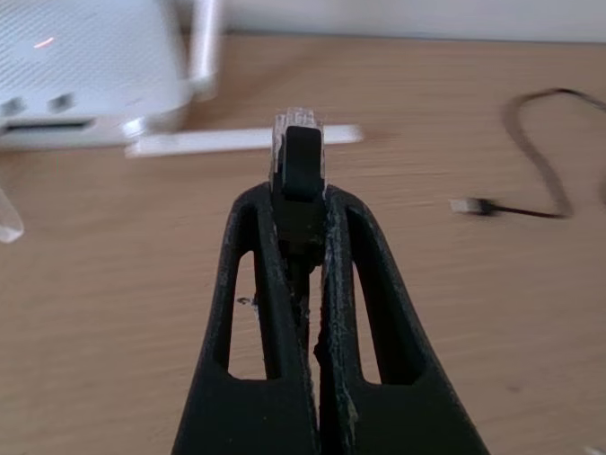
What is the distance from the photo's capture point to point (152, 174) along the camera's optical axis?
0.41m

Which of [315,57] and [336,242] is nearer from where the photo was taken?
[336,242]

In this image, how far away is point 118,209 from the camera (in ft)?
1.26

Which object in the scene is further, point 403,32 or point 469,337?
point 403,32

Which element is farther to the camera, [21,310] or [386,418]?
[21,310]

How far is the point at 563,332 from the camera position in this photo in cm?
44.0

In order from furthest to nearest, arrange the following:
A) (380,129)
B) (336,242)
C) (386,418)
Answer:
(380,129)
(336,242)
(386,418)

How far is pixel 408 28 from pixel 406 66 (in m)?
0.04

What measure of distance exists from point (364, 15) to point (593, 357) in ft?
1.10

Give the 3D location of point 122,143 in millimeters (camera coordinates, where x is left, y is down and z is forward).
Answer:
(128, -59, 402)

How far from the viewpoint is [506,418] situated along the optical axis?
389mm

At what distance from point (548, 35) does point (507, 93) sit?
0.11 m

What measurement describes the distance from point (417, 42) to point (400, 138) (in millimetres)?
136

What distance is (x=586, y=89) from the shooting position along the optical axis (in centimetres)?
61.6

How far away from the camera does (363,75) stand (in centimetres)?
53.1

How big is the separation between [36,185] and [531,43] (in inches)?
20.31

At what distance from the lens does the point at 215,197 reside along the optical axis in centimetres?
41.1

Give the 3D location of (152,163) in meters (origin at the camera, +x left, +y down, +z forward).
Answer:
(0.108, -0.046, 0.410)

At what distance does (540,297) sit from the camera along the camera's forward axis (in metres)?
0.45

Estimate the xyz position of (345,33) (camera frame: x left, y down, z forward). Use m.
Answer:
(-0.037, -0.179, 0.548)

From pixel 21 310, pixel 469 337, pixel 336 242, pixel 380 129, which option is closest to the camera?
pixel 336 242

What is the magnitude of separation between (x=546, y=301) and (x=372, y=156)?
17.0cm

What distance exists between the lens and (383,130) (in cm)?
50.1
